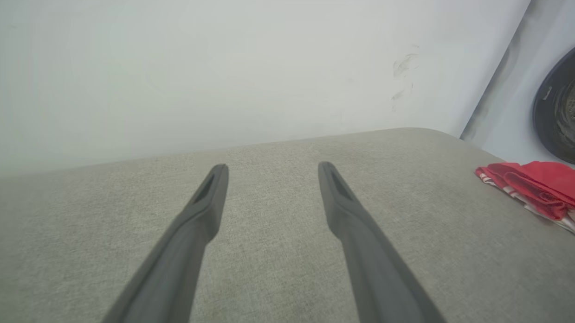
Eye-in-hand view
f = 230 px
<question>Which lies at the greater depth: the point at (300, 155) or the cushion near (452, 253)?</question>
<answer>point at (300, 155)</answer>
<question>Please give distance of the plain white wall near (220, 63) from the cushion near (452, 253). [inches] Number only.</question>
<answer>18.8</answer>
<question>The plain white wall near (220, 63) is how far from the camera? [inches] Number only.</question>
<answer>17.8</answer>
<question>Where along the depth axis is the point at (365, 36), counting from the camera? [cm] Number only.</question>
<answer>55.8</answer>
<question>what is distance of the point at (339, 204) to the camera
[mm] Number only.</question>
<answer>80</answer>
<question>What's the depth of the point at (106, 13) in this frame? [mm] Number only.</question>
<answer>339</answer>
